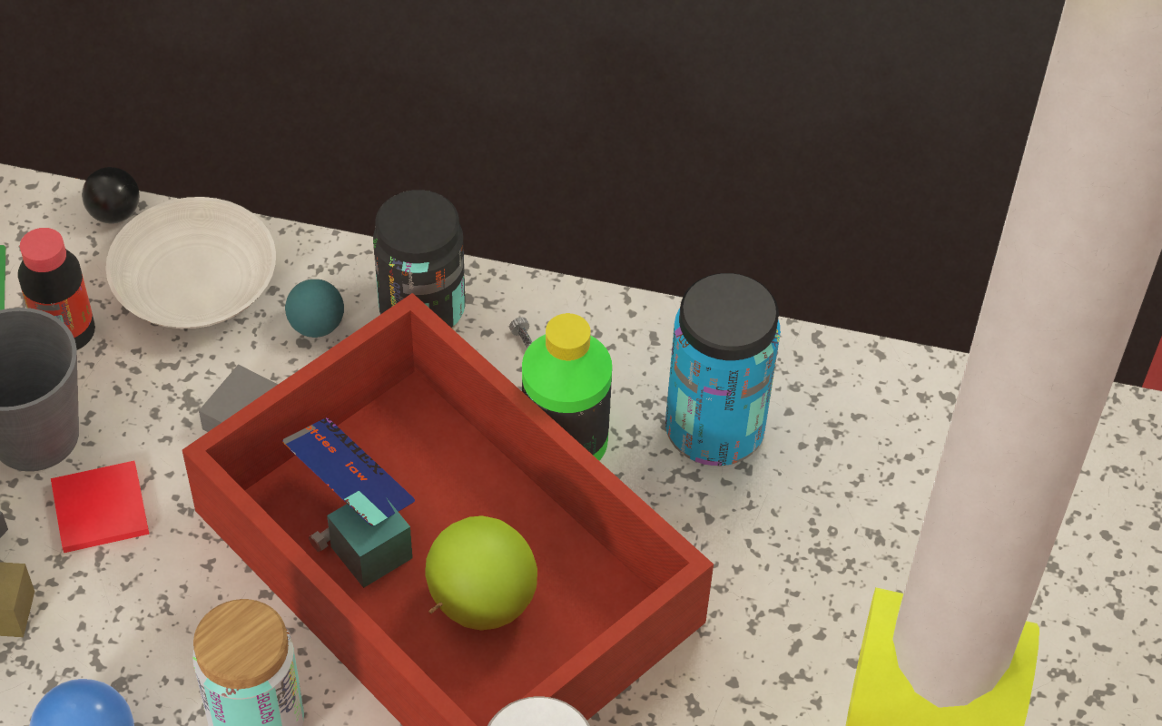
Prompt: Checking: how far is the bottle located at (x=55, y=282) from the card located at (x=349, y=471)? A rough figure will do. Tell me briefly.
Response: Around 26 centimeters, point to point.

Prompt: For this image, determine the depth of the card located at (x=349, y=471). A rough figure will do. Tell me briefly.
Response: Around 146 centimeters.

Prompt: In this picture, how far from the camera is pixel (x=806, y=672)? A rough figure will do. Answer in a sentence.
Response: It's about 144 centimeters away.

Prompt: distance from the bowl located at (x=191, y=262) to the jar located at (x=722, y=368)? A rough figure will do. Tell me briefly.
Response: Close to 44 centimeters.

